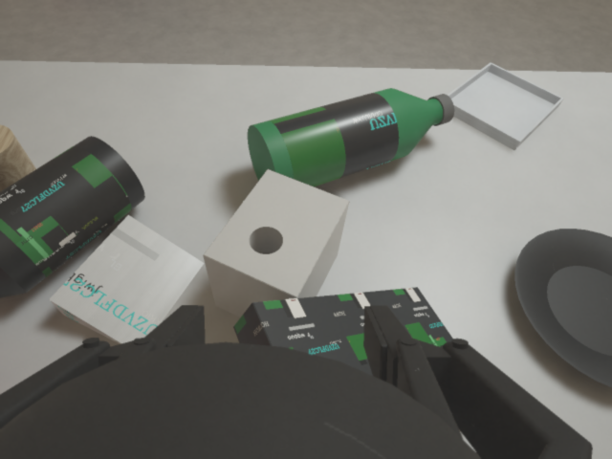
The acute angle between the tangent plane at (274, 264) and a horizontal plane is 0°.
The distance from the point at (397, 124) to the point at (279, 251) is 18.1cm.
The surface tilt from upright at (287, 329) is 59°.
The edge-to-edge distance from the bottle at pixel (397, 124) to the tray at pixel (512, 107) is 4.2cm.
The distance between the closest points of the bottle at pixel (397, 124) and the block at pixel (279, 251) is 1.5cm.
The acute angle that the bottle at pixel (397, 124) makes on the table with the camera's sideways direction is 27°.
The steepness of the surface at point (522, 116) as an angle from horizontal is 0°.
